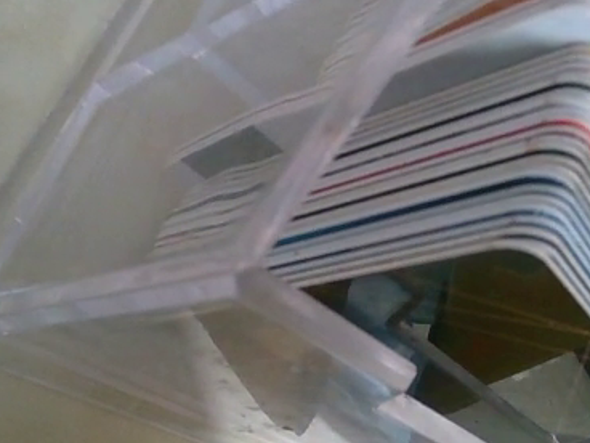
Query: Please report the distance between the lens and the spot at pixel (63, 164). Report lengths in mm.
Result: 80
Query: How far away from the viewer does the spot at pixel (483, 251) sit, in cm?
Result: 4.7
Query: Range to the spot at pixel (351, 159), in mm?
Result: 61
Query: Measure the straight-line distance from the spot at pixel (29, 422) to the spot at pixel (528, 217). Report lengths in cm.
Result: 6.7
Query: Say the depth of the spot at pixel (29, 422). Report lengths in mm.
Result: 81
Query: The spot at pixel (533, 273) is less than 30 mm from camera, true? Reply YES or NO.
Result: NO
